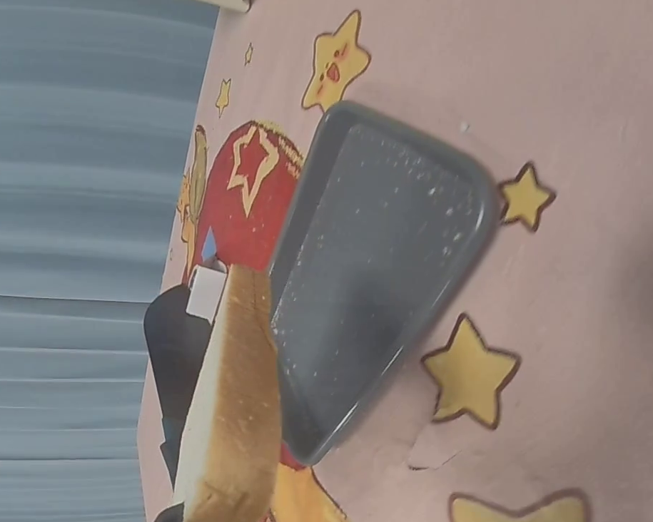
Question: What distance separates the dark grey plate located at 380,262 from the camera? Give it in mm. No need to be exact.
Answer: Approximately 154 mm.

Question: What distance separates pixel 148,221 from the camera? Give it in mm. No need to be exact.
Answer: Approximately 1016 mm.

Question: What distance separates pixel 380,172 from the camera? Give it in mm. No need to be exact.
Answer: Approximately 157 mm.

Question: What distance separates pixel 360,99 from the camera? Give it in mm. No need to be exact.
Answer: Approximately 181 mm.

